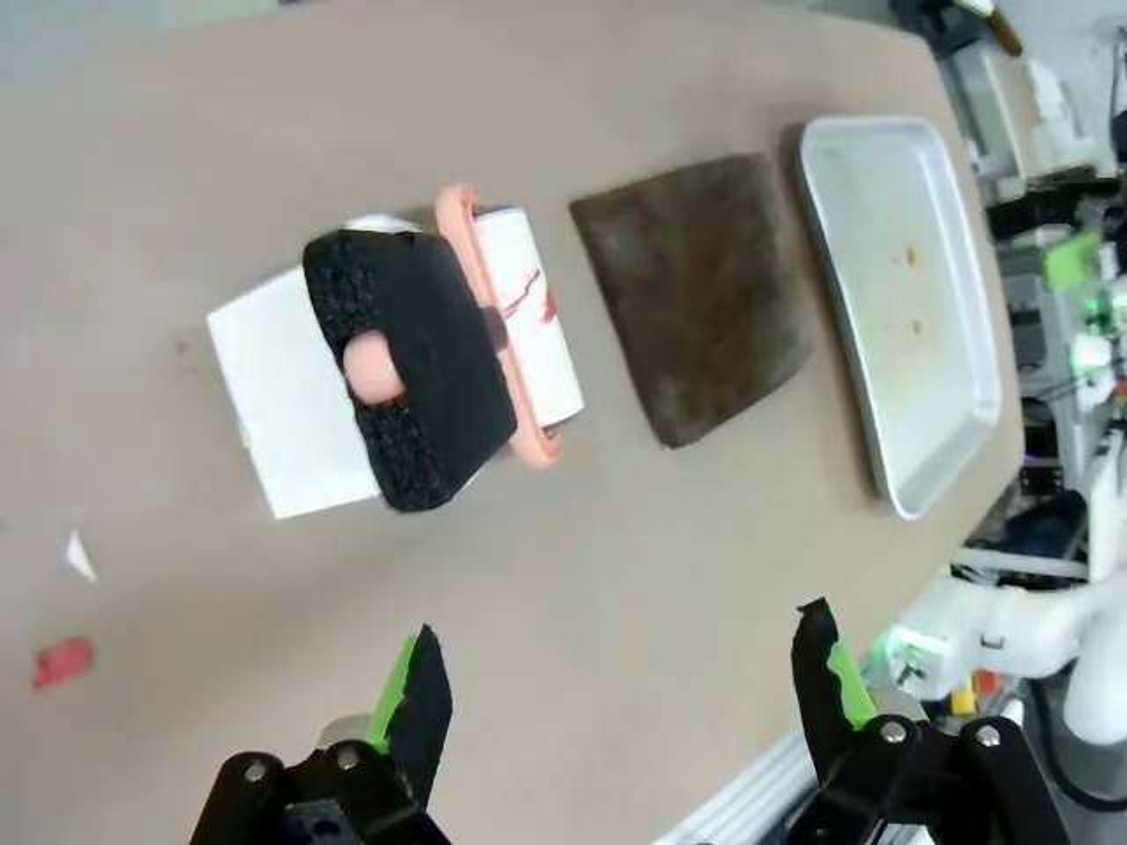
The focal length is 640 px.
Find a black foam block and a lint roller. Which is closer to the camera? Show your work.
Black foam block: pixel (397, 286), depth ≈ 17.5 cm
Lint roller: pixel (495, 247), depth ≈ 28.2 cm
Comparison: 17.5 < 28.2
Closer to the camera: black foam block
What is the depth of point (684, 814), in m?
0.421
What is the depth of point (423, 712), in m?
0.115
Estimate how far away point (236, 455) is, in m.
0.277
